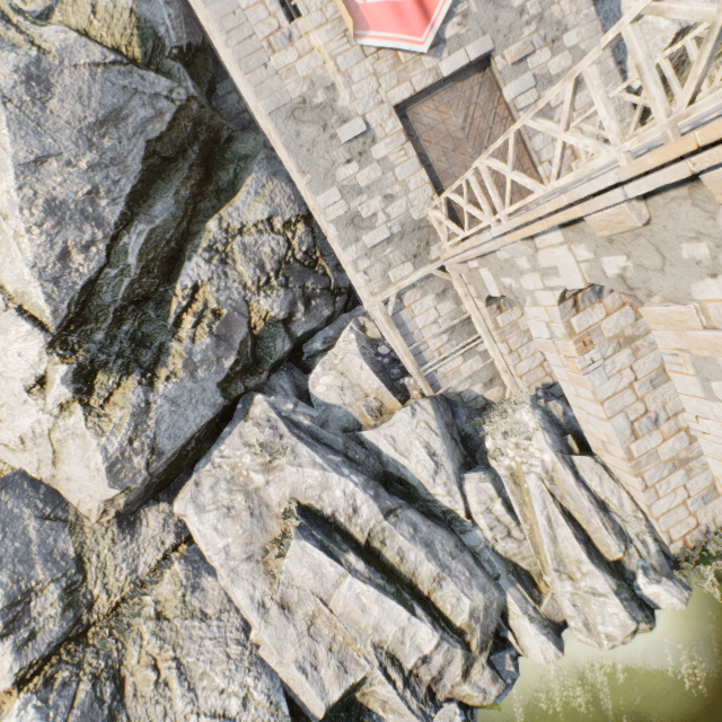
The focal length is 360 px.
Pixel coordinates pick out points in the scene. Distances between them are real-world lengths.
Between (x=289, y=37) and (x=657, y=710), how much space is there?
626 inches

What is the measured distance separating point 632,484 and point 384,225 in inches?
332

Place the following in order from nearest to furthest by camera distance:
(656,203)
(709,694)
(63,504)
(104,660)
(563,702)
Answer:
(656,203) → (709,694) → (563,702) → (104,660) → (63,504)

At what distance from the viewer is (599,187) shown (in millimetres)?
4238

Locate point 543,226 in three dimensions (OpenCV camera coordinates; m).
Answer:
(2.77, -2.05, 5.48)

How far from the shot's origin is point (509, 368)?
414 inches

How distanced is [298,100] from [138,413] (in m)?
8.89

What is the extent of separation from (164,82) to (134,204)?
363 cm

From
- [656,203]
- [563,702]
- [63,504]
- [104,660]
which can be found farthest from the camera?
[63,504]

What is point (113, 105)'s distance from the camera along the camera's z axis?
945 cm

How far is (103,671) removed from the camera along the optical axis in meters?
8.31

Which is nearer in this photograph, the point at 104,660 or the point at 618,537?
the point at 618,537

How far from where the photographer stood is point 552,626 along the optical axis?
26.3 feet

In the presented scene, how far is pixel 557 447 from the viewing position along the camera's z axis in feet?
28.5

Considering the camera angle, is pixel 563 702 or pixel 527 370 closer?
pixel 563 702

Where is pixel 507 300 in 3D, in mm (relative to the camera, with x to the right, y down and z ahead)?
(3971, -1641, 9812)

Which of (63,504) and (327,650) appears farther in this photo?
(63,504)

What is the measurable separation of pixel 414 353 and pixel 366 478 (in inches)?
145

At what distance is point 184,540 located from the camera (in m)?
9.80

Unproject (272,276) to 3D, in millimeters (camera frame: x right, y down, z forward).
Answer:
(-2639, -2505, 10758)

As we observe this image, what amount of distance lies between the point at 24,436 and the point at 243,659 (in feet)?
26.9

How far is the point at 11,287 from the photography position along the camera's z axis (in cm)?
863

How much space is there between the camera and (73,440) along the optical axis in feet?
30.1
